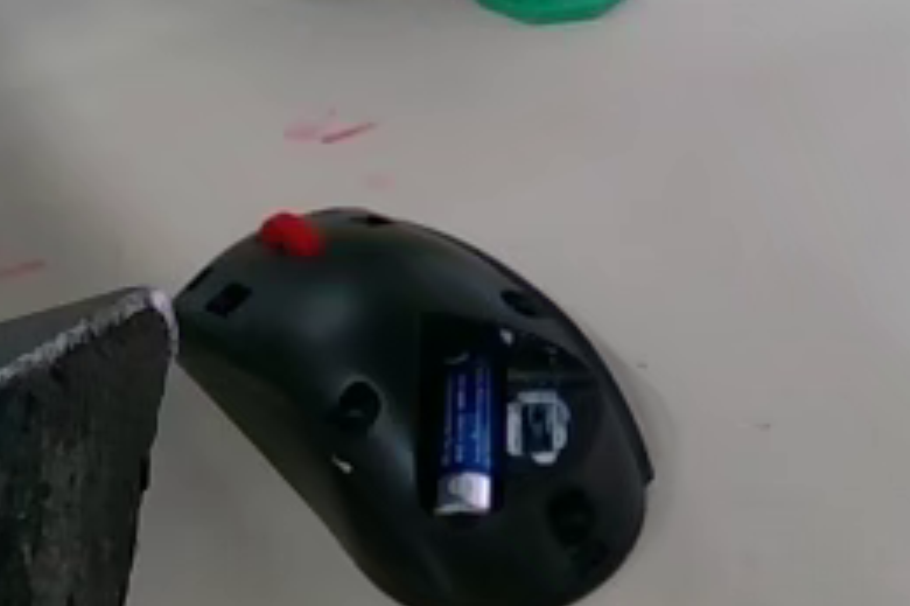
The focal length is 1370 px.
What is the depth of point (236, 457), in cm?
26.9
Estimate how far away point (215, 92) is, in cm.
36.2
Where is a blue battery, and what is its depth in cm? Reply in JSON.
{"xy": [463, 450], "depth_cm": 24.0}
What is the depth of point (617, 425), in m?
0.254
